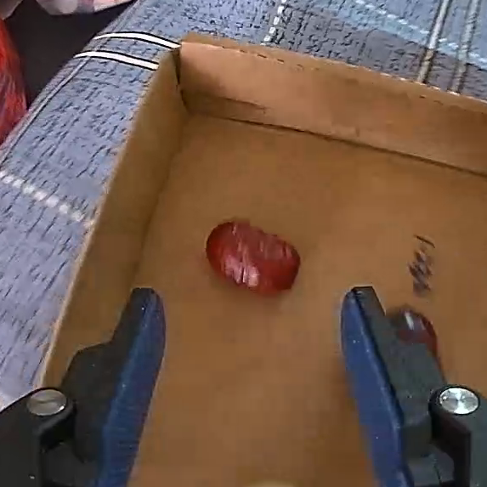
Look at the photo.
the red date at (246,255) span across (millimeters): 19
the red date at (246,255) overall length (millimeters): 30
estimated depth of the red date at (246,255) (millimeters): 162
